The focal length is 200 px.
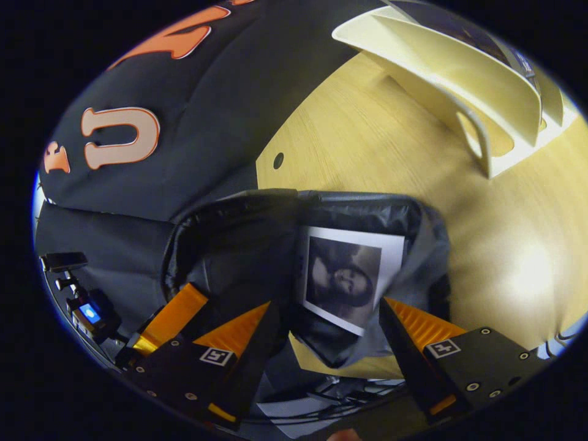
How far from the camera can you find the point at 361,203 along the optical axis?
265 millimetres

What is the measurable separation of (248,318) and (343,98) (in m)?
0.458

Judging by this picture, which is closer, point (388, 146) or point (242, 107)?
point (388, 146)

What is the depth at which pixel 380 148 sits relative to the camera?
272 millimetres

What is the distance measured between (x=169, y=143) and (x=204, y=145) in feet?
0.402

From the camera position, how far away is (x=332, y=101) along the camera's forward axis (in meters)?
0.374

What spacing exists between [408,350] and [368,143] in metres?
0.325

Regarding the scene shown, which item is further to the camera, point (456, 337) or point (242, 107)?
point (242, 107)

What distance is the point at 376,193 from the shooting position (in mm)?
258

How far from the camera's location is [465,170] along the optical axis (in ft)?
0.530

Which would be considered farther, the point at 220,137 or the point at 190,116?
the point at 220,137

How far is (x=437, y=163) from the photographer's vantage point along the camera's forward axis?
0.193m

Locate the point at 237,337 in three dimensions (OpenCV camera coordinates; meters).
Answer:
(-0.035, 0.076, 0.092)

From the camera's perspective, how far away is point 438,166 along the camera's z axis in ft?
0.631

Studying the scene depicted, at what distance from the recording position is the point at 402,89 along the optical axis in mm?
224

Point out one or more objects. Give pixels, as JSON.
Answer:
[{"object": "portrait cover", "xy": [349, 275]}]

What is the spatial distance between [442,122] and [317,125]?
29.3cm

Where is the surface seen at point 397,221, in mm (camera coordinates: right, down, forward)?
(129, 1, 222)
